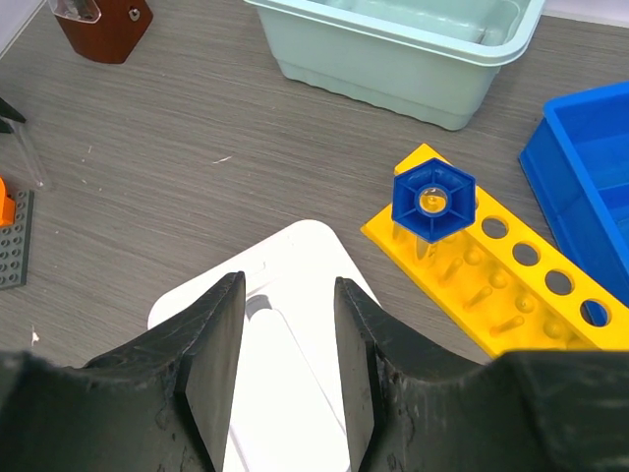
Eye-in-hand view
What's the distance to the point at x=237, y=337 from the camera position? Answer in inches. 5.2 inches.
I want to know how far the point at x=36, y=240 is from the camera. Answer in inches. 19.8 inches.
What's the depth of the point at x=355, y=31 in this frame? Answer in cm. 40.6 centimeters.
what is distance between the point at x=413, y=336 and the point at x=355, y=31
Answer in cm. 38.1 centimeters.
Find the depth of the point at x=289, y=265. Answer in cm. 45.4 centimeters.
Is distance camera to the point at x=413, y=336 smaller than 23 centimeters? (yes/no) Yes.
